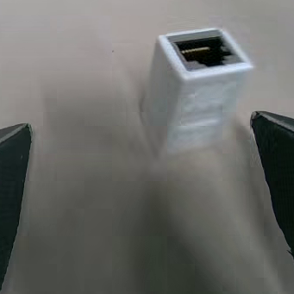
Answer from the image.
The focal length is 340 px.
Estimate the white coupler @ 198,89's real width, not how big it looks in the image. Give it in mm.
26
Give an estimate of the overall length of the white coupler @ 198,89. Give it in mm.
39
